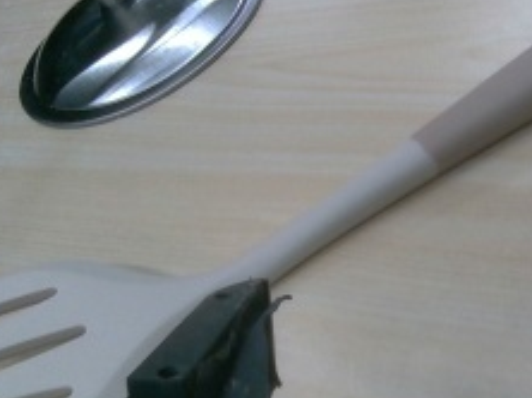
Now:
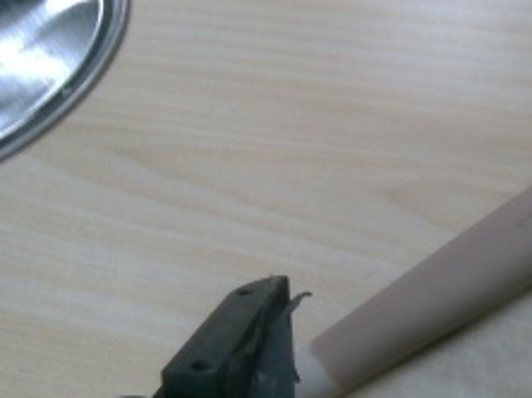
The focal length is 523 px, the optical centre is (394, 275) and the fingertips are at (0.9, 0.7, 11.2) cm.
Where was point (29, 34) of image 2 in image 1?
[192, 15]
